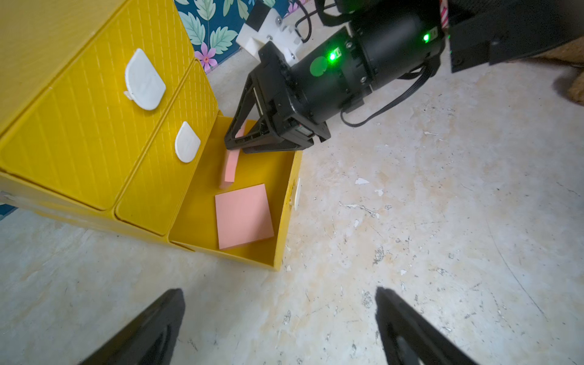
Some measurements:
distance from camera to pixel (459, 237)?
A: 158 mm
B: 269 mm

B

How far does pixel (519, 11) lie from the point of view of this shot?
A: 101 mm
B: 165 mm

A

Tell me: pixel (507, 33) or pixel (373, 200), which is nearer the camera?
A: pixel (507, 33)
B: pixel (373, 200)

A

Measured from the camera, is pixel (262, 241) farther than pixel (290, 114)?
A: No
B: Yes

B

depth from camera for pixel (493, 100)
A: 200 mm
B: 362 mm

B

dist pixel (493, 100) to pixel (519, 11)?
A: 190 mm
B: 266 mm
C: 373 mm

C

